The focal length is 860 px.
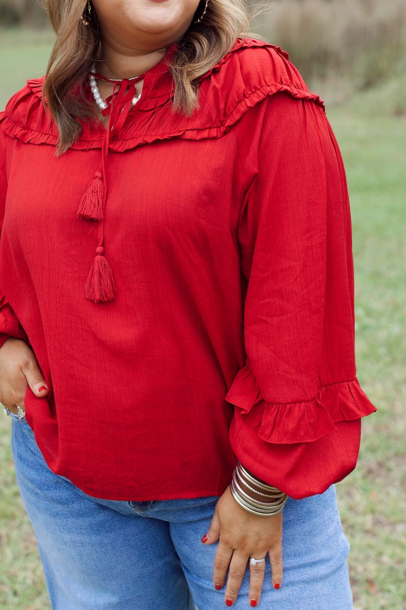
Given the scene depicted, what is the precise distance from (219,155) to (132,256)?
7.4 inches

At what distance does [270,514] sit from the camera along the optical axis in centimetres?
123

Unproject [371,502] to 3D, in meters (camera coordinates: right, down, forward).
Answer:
(0.55, 0.64, 2.93)

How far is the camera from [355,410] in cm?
122

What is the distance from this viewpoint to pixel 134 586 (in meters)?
1.42

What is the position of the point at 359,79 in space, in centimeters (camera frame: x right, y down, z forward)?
(183, -263, 997)

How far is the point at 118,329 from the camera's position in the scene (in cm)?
127

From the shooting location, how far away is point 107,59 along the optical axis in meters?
1.41

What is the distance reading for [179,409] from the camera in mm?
1286

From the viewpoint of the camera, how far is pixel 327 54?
10.3 meters

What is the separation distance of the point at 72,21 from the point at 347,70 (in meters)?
9.30

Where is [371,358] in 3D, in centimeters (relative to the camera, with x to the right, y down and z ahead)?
(74, 23, 389)

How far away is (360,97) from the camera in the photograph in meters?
9.67

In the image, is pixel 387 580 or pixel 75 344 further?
pixel 387 580

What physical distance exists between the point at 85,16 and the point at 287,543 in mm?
880

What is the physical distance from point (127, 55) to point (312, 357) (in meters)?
0.58

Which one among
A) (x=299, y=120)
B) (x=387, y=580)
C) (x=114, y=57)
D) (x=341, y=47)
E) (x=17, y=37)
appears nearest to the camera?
(x=299, y=120)

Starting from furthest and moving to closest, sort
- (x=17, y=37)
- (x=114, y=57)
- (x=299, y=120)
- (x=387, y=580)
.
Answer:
(x=17, y=37) > (x=387, y=580) > (x=114, y=57) > (x=299, y=120)

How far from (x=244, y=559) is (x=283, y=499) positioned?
106mm

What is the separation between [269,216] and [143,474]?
0.43m

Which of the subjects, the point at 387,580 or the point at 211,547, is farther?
the point at 387,580

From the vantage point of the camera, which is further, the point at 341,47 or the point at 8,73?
the point at 8,73

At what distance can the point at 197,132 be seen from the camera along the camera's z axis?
3.98 ft
